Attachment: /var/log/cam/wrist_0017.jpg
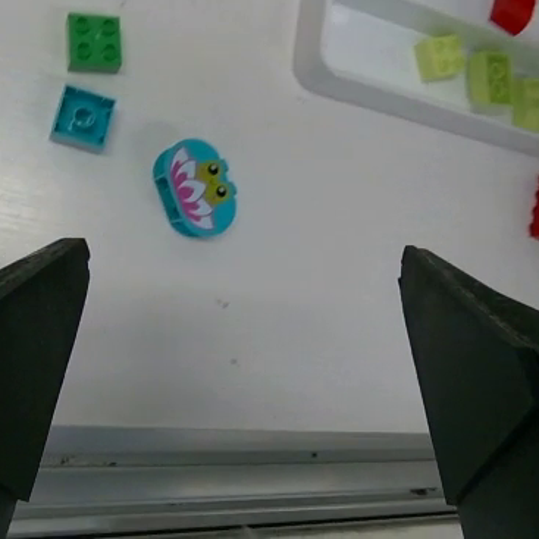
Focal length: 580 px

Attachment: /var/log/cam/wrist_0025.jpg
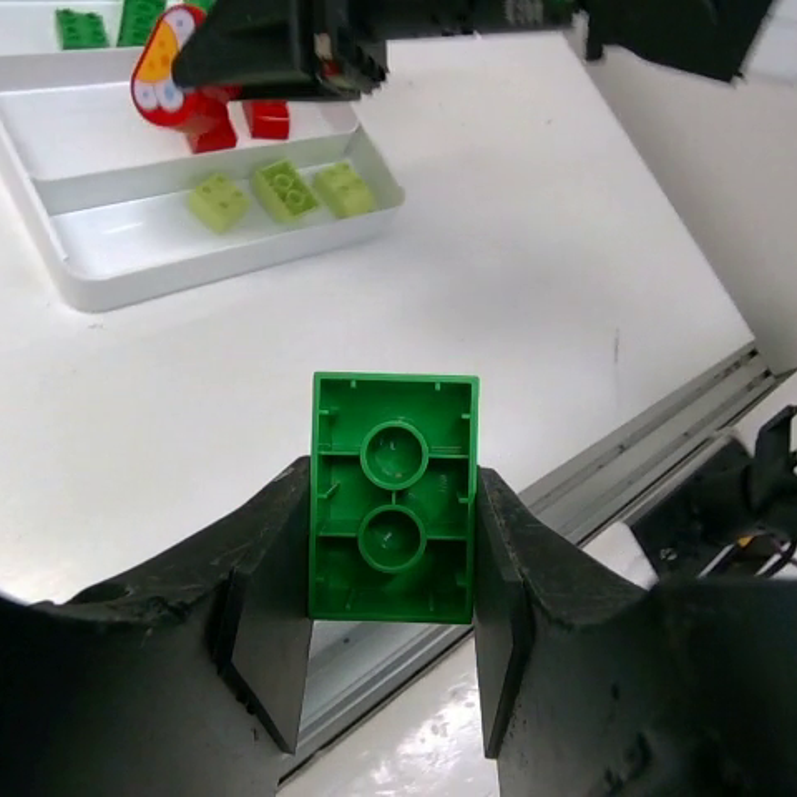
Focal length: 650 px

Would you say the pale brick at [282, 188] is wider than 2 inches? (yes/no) No.
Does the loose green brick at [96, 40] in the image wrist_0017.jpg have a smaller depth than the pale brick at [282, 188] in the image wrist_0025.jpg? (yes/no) Yes.
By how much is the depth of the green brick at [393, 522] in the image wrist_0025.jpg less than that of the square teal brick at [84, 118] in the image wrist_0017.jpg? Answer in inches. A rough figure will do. 9
